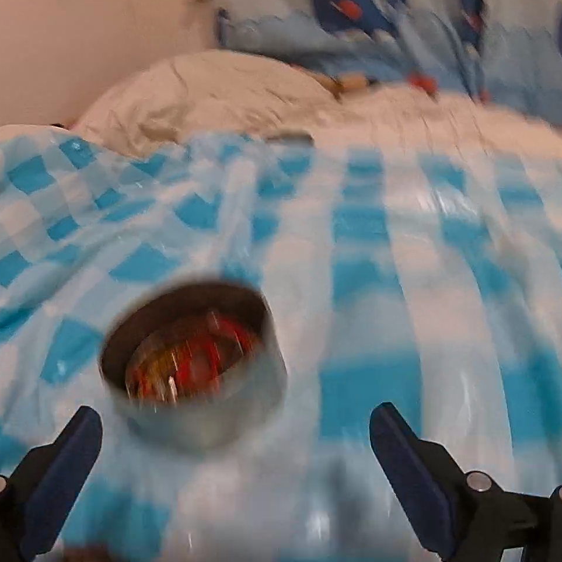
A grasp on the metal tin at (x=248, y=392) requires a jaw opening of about 8.7 cm.
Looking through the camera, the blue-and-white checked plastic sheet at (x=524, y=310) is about 17.0 cm away.
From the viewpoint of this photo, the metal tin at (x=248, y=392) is 16.9 cm away.
